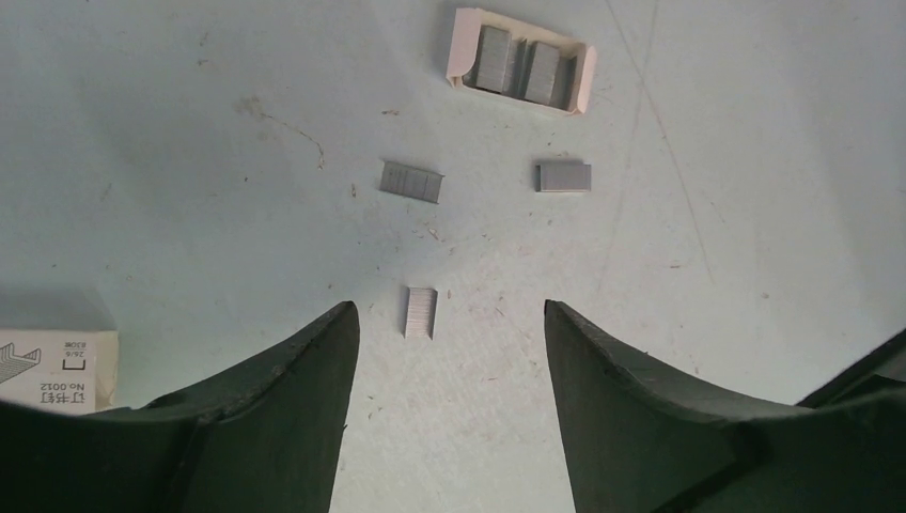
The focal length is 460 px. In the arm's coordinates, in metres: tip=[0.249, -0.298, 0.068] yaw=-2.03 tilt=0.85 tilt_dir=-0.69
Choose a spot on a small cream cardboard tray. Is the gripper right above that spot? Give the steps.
Small cream cardboard tray: pixel (461, 63)
Where the gripper would land: (419, 290)
Offset right in the image ≈ 0.017 m
Offset up in the image ≈ 0.095 m
Image right, in the arm's axes = (cos(yaw), sin(yaw)) = (cos(-2.03), sin(-2.03)) = (-0.443, -0.896)
Image up, in the arm's axes = (-sin(yaw), cos(yaw)) = (0.896, -0.443)
Move = offset right × image right + offset up × image up = 0.017 × (-0.443, -0.896) + 0.095 × (0.896, -0.443) = (0.078, -0.057) m
Goal = tip + move = (0.249, -0.298) + (0.078, -0.057) = (0.327, -0.355) m
Length of the move = √(0.078² + (-0.057)²) = 0.097 m
Lined up (within 0.02 m)? 0.097 ≥ 0.02, so no
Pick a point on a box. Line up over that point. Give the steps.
Box: pixel (58, 363)
Where the gripper would land: (419, 290)
Offset right in the image ≈ -0.132 m
Offset up in the image ≈ -0.020 m
Image right, in the arm's axes = (cos(yaw), sin(yaw)) = (cos(-2.03), sin(-2.03)) = (-0.443, -0.896)
Image up, in the arm's axes = (-sin(yaw), cos(yaw)) = (0.896, -0.443)
Move = offset right × image right + offset up × image up = -0.132 × (-0.443, -0.896) + (-0.020) × (0.896, -0.443) = (0.041, 0.127) m
Goal = tip + move = (0.249, -0.298) + (0.041, 0.127) = (0.290, -0.171) m
Length of the move = √(0.041² + 0.127²) = 0.133 m
Lined up before moving (within 0.02 m)? 0.133 ≥ 0.02, so no
